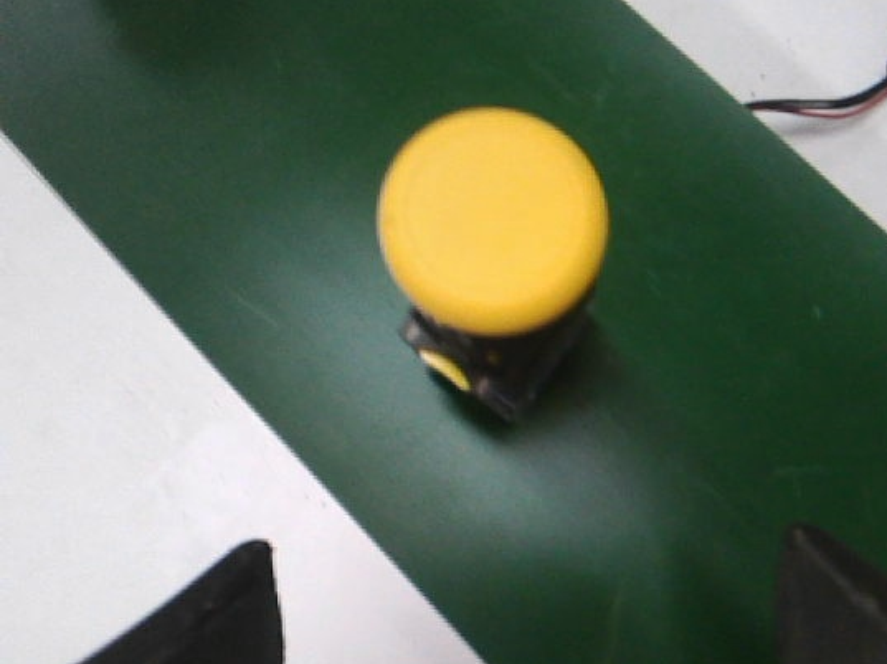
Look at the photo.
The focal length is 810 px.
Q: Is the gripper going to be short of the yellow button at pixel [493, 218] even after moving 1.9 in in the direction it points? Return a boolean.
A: false
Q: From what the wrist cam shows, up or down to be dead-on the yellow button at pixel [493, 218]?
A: Should be up.
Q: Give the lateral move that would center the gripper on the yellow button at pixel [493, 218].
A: Just about 0.3 in to the left.
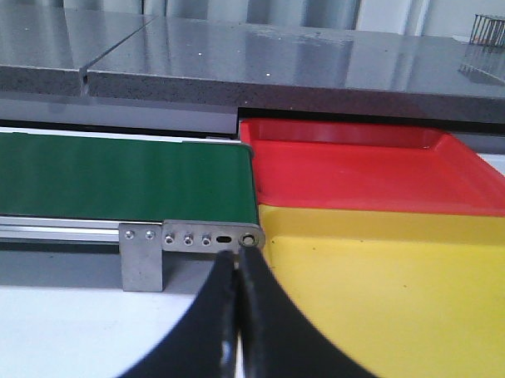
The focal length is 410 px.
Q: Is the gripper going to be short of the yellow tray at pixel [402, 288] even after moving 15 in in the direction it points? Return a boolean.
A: false
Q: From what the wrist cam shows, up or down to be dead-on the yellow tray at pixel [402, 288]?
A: Should be down.
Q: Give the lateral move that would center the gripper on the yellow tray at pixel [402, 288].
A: Just about 5.6 in to the right.
